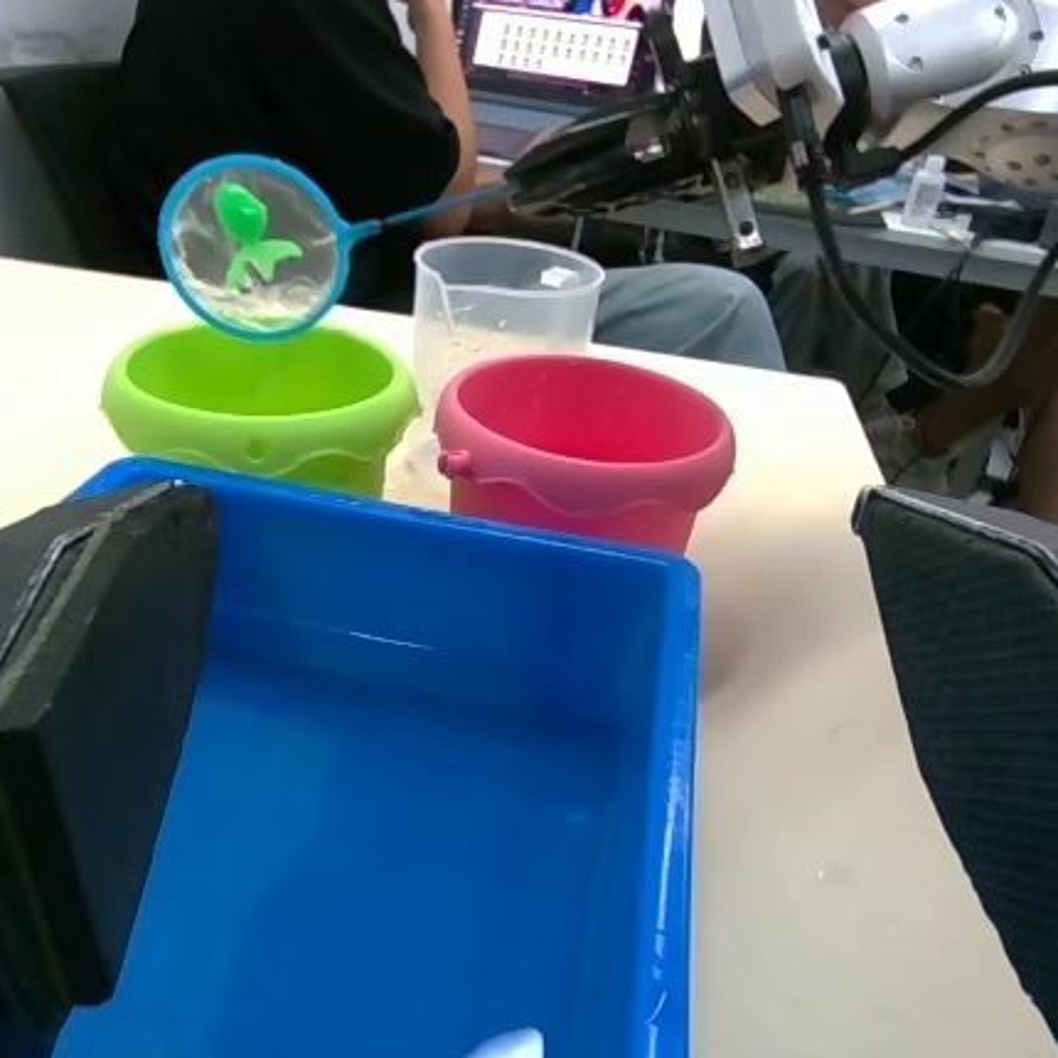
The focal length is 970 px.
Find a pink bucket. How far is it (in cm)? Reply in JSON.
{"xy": [589, 466], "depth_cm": 32.1}
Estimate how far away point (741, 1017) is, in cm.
24.9
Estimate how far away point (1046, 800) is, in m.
0.069
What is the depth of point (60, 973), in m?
0.067
